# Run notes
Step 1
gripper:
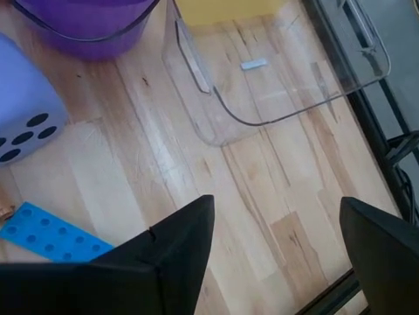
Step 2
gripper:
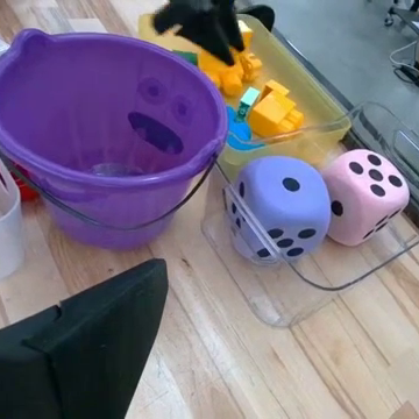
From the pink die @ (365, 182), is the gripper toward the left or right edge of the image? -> left
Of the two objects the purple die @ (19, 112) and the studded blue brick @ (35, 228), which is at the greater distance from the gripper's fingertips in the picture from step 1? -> the studded blue brick
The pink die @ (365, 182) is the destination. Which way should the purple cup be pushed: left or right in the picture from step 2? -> right
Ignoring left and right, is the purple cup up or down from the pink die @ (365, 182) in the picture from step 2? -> up
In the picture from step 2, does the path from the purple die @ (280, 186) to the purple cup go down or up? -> up
